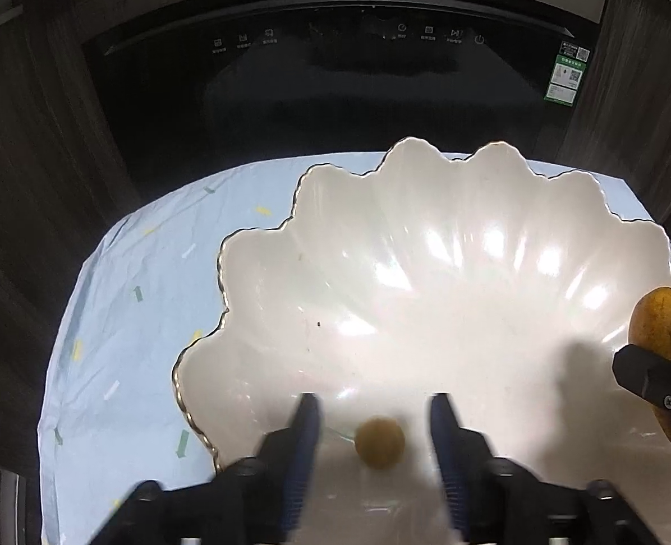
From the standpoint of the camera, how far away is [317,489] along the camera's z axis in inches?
5.03

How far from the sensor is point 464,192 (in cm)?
20.2

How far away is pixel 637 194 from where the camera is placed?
0.409 m

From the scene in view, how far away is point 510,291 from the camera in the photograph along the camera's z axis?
0.197 m

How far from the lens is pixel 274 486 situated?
74 mm

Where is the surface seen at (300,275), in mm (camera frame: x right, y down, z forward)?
(-18, 1, 174)

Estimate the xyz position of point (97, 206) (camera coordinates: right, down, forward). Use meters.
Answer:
(-0.334, -0.102, 0.394)

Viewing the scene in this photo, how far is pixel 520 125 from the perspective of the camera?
0.361 meters

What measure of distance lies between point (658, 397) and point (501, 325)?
0.362ft

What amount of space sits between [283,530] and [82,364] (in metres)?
0.198

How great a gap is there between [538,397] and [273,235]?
163 mm

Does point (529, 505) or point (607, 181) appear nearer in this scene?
point (529, 505)

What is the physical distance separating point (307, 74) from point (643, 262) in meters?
0.351

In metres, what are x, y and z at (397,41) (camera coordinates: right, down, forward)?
(0.055, -0.243, 0.296)

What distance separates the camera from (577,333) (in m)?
0.175

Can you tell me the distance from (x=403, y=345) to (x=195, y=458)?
0.421 feet

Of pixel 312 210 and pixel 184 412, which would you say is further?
pixel 312 210

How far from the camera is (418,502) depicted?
0.128m

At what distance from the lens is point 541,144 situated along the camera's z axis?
377 millimetres

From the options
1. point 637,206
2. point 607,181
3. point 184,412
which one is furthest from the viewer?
point 607,181

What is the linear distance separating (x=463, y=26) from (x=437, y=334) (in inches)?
12.42

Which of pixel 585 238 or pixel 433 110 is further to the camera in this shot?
pixel 433 110

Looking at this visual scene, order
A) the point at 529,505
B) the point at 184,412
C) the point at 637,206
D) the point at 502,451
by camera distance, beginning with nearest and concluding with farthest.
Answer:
the point at 529,505
the point at 184,412
the point at 502,451
the point at 637,206
